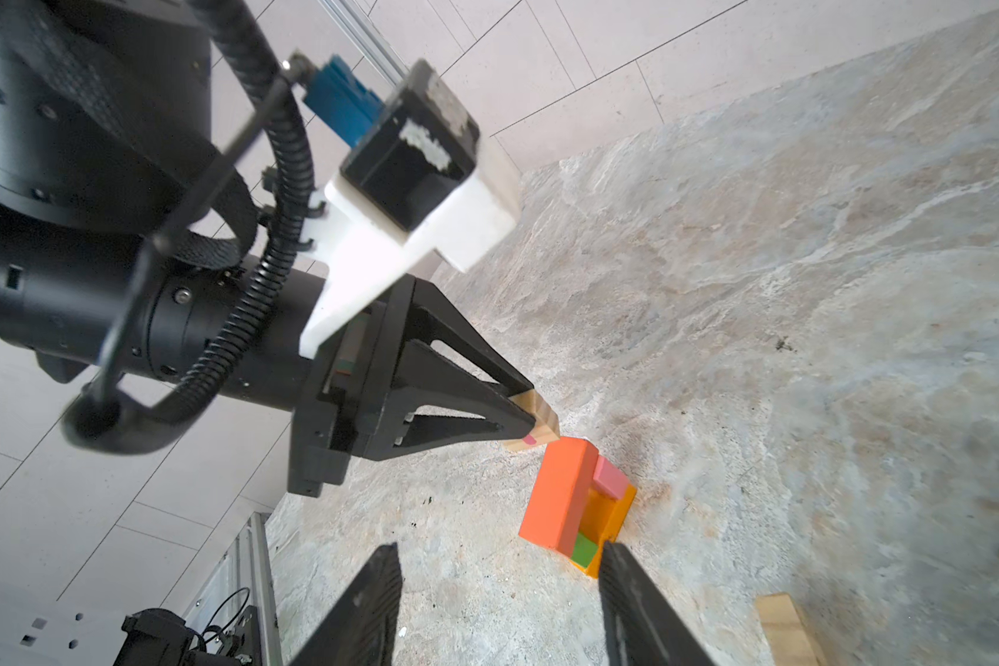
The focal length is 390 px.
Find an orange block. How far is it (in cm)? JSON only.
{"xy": [559, 498], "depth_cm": 22.4}
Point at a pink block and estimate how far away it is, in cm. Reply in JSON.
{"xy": [609, 481], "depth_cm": 24.0}
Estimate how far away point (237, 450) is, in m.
0.669
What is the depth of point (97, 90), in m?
0.093
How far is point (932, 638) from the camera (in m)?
0.151
